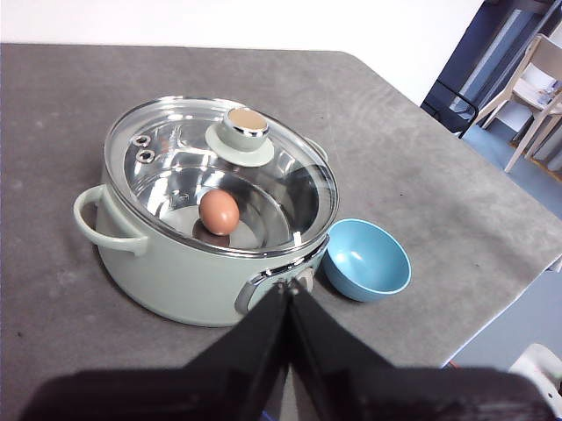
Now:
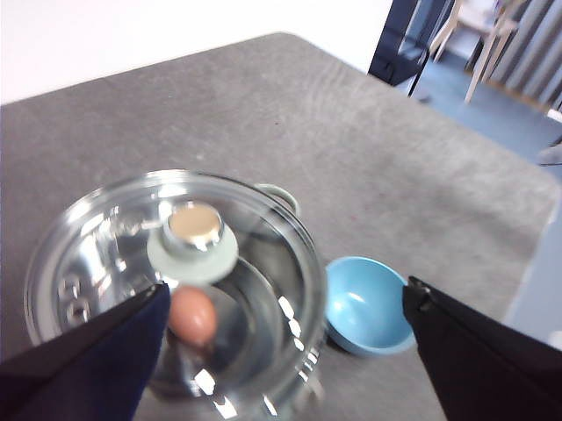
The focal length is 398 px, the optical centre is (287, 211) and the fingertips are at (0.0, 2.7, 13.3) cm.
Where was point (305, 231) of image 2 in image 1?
[328, 170]
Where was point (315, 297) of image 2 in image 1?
[326, 216]
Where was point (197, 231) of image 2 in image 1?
[247, 126]
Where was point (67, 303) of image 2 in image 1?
[137, 147]
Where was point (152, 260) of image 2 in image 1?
[208, 141]
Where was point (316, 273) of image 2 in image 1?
[331, 199]
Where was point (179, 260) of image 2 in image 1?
[227, 146]
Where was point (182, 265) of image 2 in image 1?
[228, 149]
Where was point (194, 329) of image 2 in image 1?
[219, 220]
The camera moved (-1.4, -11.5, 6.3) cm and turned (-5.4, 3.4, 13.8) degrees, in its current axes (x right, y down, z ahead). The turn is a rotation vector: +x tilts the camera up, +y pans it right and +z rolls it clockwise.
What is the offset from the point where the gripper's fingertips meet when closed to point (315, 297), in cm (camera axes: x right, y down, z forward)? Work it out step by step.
Same point in image 1: (326, 216)
Lens distortion: small
Without the rotation = (326, 216) rotated by (5.4, -3.4, -13.8) degrees = (298, 172)
Shift in y = 172 - 297 = -125 px
Pixels from centre = 172 - 211 = -39 px
Depth = (focal length * move down - pixels from centre * move ahead) / shift = (398 * (-11.5) - (-39) * 6.3) / (-125) = (-4577 - (-245.7)) / (-125) = -4331.3 / (-125) = 34.7 cm
Right of the camera = (x - centre x) * depth / focal length = (315 - 287) * 34.7 / 398 = 2.4 cm
Down from the camera = (y - centre y) * depth / focal length = (297 - 211) * 34.7 / 398 = 7.5 cm
Offset = (right, down, depth) - fingertips = (2.4, 7.5, 34.7) - (0.0, 2.7, 13.3) = (2.4, 4.8, 21.4) cm
Between the fingers? no
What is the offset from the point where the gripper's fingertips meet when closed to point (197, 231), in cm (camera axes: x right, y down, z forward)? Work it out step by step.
Same point in image 1: (247, 126)
Lens distortion: small
Without the rotation = (247, 126) rotated by (5.4, -3.4, -13.8) degrees = (197, 101)
Shift in y = 101 - 231 = -130 px
Pixels from centre = 101 - 211 = -110 px
Depth = (focal length * move down - pixels from centre * move ahead) / shift = (398 * (-11.5) - (-110) * 6.3) / (-130) = (-4577 - (-693)) / (-130) = -3884 / (-130) = 29.9 cm
Right of the camera = (x - centre x) * depth / focal length = (197 - 287) * 29.9 / 398 = -6.8 cm
Down from the camera = (y - centre y) * depth / focal length = (231 - 211) * 29.9 / 398 = 1.5 cm
Offset = (right, down, depth) - fingertips = (-6.8, 1.5, 29.9) - (0.0, 2.7, 13.3) = (-6.8, -1.2, 16.6) cm
Between the fingers? no
